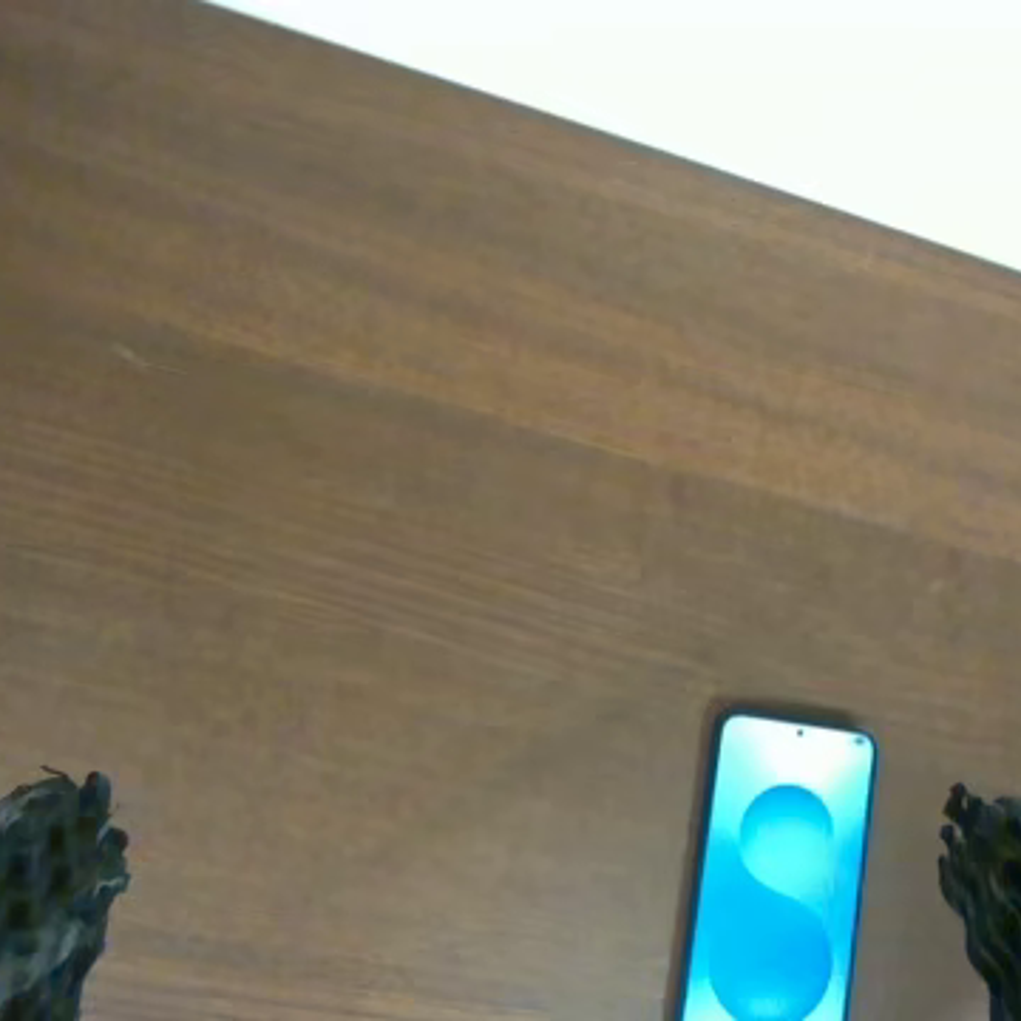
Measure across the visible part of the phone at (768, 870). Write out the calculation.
Real size: about 7.7 cm
Edge pixels: (693, 862), (859, 881)
Apparent size = sqrt((859 - 693)^2 + (881 - 862)^2) = 167 px
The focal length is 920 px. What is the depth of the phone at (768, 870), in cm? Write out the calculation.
Depth = focal length * real size / apparent size = 920 * 7.7 / 167 = 42.4 cm
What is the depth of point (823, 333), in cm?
45.0
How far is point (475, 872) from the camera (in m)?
0.387
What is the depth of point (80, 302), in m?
0.386
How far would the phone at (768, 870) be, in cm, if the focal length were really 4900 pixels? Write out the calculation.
Depth = focal length * real size / apparent size = 4900 * 7.7 / 167 = 225.9 cm
